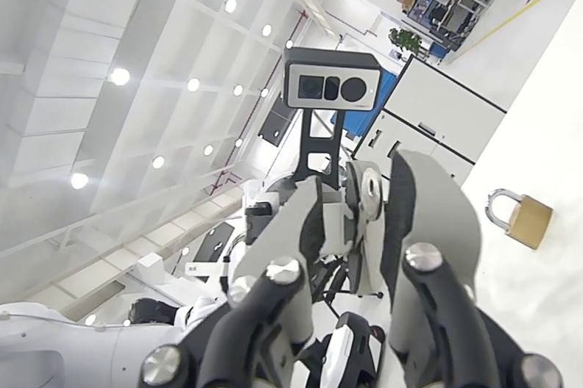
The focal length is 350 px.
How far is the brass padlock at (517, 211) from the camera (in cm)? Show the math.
Actual size ≈ 4.2 cm
Endpoints: (506, 234), (526, 195)
Size in pixels = √((526 − 506)² + (234 − 195)²) = 44 px
Distance = focal length × actual size / size in pixels = 350 × 4.2 / 44 = 33.4 cm
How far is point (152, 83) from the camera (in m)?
4.339
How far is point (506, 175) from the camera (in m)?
0.473
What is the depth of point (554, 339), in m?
0.246
